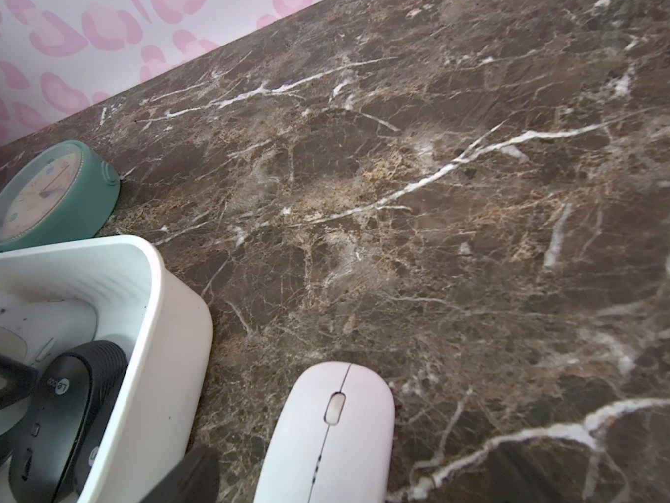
would 4 centimetres of forward travel leave the gripper short of the black mouse at (82, 376)
A. No
B. Yes
B
pointing at the green alarm clock: required horizontal and vertical move
A. right: 27.4 centimetres, up: 0.6 centimetres
B. left: 27.4 centimetres, up: 0.6 centimetres
B
What is the projected distance from the fingertips to the green alarm clock along the approach direction?
A. 34.4 centimetres
B. 24.0 centimetres
B
Does the end effector need a leftward or rightward shift to align with the black mouse at (82, 376)?
A. right
B. left
B
